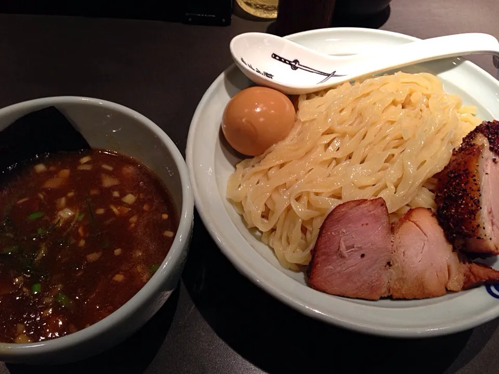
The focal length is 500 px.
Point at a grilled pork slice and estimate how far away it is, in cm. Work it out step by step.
Position in the image: (353, 251)
Edges: (341, 295), (367, 200)
Apparent size = sqrt((367 - 341)^2 + (295 - 200)^2) = 98 px
Physical size: about 6.0 cm
Distance from the camera = focal length * physical size / apparent size = 500 * 6.0 / 98 = 30.6 cm
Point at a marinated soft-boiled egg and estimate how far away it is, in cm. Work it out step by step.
Position in the image: (257, 119)
Edges: (226, 138), (290, 100)
Apparent size = sqrt((290 - 226)^2 + (138 - 100)^2) = 74 px
Physical size: about 5.1 cm
Distance from the camera = focal length * physical size / apparent size = 500 * 5.1 / 74 = 34.5 cm
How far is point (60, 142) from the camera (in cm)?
29.8
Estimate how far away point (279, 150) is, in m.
0.350
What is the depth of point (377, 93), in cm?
37.1
